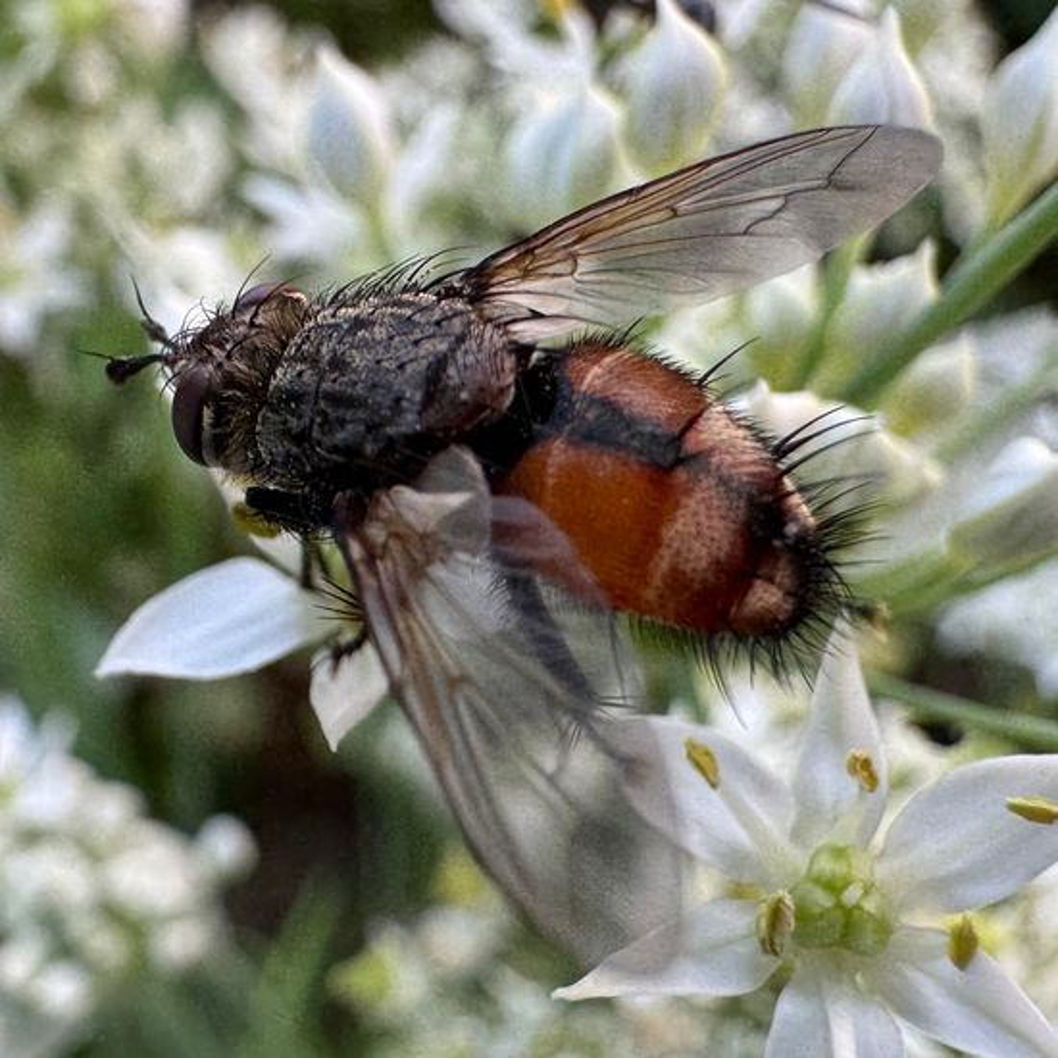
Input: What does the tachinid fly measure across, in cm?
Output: 1.3 cm
